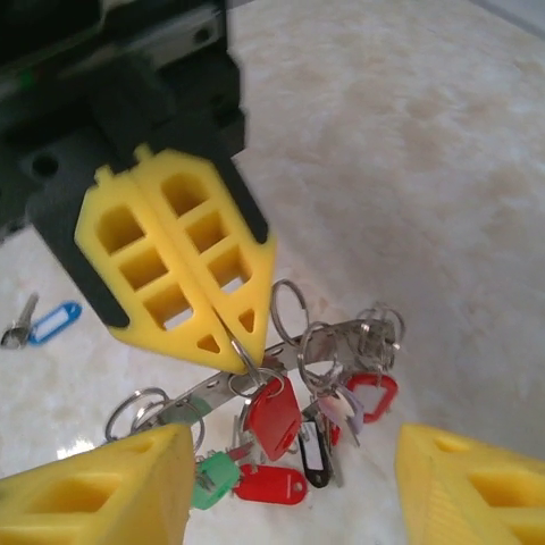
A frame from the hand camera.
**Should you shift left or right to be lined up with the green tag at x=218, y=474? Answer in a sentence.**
In this image, the green tag at x=218, y=474 sits on the gripper's left.

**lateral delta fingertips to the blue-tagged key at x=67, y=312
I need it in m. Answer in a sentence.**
The left-right offset of the blue-tagged key at x=67, y=312 with respect to the end effector is 0.191m left.

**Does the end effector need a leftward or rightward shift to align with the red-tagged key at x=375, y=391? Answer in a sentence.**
Measured against the claw, the red-tagged key at x=375, y=391 lies right.

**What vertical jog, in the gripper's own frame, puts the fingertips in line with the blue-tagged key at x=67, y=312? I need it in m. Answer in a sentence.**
In the gripper frame, the vertical correction needed to align with the blue-tagged key at x=67, y=312 is 0.118m down.

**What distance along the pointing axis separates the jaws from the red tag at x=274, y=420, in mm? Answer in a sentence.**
The axial distance from the jaws to the red tag at x=274, y=420 is 48mm.

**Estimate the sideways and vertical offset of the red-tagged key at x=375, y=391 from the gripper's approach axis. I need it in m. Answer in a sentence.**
The sideways and vertical offset from the gripper's axis to the red-tagged key at x=375, y=391 is 0.032m right and 0.043m down.

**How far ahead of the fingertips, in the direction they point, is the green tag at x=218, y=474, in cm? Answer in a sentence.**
Looking down the gripper's axis, the fingertips are behind the green tag at x=218, y=474 by 4.5cm.

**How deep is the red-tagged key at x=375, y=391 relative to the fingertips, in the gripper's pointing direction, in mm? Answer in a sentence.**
Along where the gripper points, the separation between its tips and the red-tagged key at x=375, y=391 is 69mm.

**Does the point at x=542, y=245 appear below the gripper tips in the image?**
No.

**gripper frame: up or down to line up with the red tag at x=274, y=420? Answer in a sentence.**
In the gripper frame, the vertical direction toward the red tag at x=274, y=420 is down.

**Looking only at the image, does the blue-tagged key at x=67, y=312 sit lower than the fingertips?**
No.

